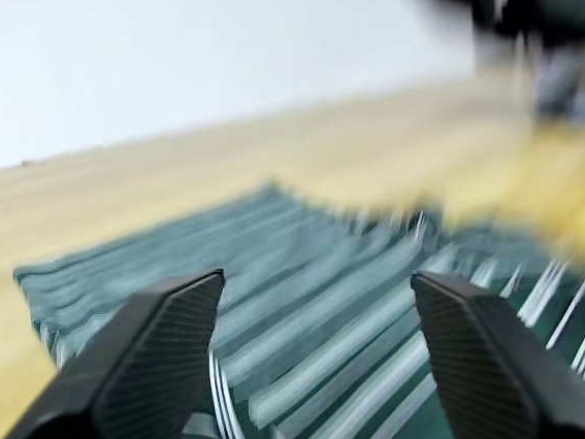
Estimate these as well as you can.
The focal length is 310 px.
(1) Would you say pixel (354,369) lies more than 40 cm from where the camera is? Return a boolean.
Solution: False
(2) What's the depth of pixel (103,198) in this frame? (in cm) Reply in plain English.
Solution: I'd say 46.9 cm.
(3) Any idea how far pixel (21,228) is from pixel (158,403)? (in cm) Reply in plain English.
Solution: roughly 44.8 cm
